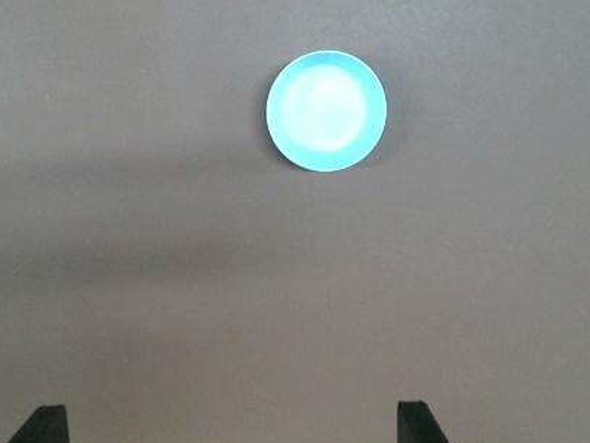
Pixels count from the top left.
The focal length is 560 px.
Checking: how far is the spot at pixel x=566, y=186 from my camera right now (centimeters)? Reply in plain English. From the viewpoint of this photo, the spot at pixel x=566, y=186 is 62.0 centimeters away.
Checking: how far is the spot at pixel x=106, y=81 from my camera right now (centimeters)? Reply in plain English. From the viewpoint of this photo, the spot at pixel x=106, y=81 is 58.4 centimeters away.
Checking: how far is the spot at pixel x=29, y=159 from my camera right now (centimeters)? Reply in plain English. From the viewpoint of this photo, the spot at pixel x=29, y=159 is 60.3 centimeters away.
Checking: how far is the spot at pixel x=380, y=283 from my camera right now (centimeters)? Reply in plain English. From the viewpoint of this photo, the spot at pixel x=380, y=283 is 64.5 centimeters away.
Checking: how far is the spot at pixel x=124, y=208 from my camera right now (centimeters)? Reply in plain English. From the viewpoint of this photo, the spot at pixel x=124, y=208 is 61.8 centimeters away.
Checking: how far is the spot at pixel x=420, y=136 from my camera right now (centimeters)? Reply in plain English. From the viewpoint of this photo, the spot at pixel x=420, y=136 is 60.5 centimeters away.
